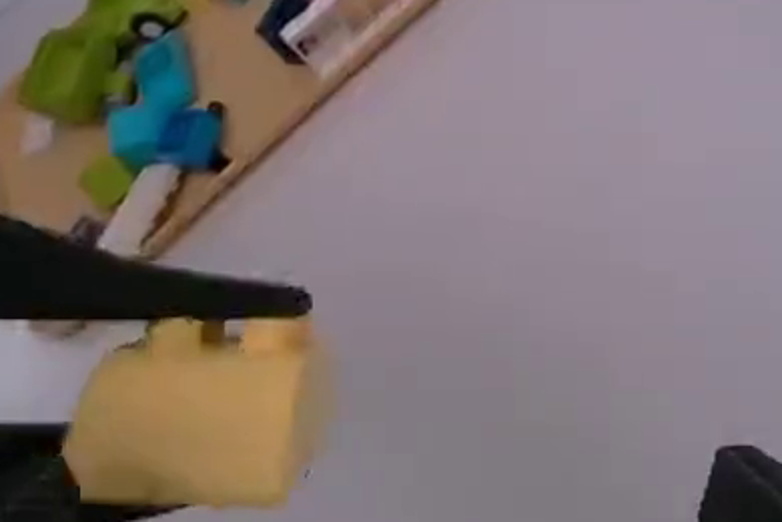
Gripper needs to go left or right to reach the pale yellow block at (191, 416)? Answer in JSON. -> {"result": "left"}
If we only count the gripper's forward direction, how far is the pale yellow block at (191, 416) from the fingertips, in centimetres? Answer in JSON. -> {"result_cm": 1.4}
